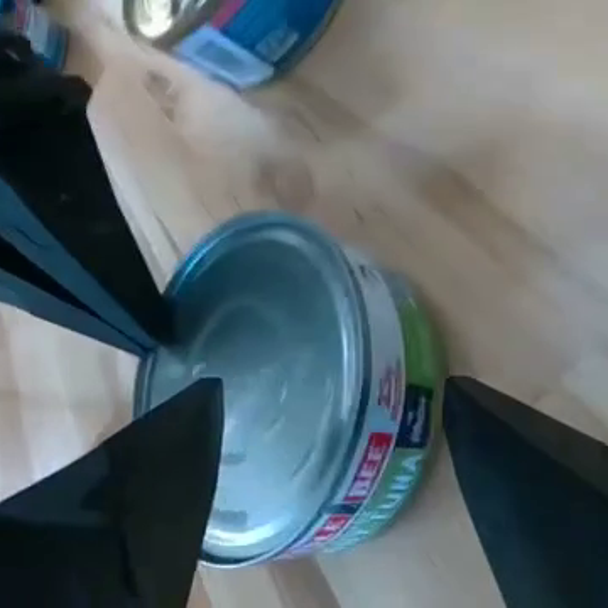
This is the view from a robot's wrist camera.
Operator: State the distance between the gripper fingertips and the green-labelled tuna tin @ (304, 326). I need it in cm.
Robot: About 2.2cm.
